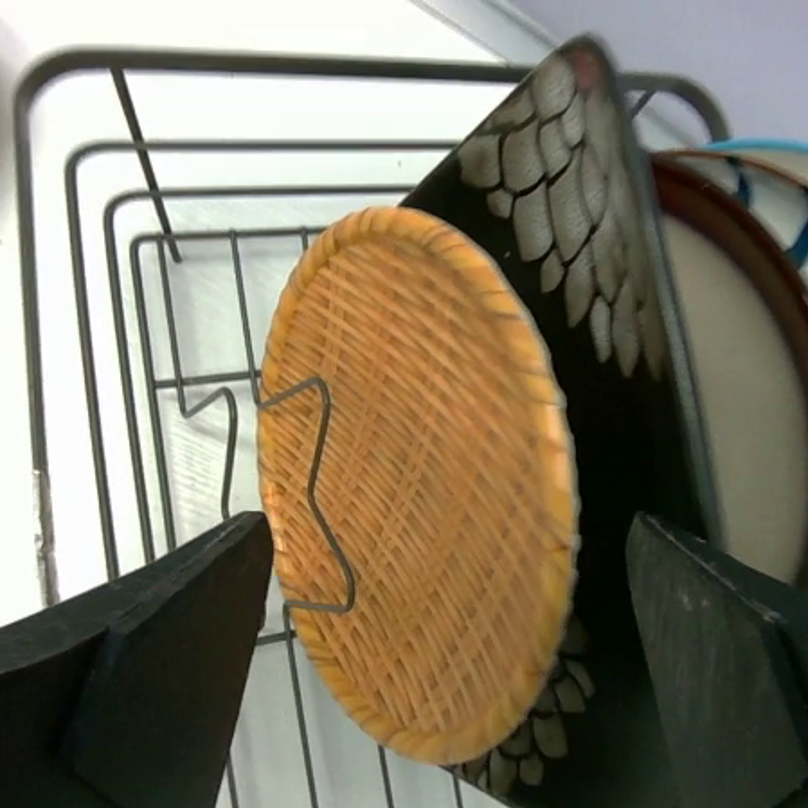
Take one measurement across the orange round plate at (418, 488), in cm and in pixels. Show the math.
Actual span ~ 16.4 cm
Opposite edges: (403, 209), (432, 763)
Apparent span = sqrt((432 - 403)**2 + (763 - 209)**2) = 555 px
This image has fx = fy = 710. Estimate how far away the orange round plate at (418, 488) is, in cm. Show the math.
Distance = focal length * actual span / apparent span = 710 * 16.4 / 555 = 21.0 cm
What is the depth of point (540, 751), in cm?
19.4
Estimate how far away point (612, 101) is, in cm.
14.8
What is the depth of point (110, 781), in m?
0.081
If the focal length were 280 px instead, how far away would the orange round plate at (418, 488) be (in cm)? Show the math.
Distance = focal length * actual span / apparent span = 280 * 16.4 / 555 = 8.3 cm
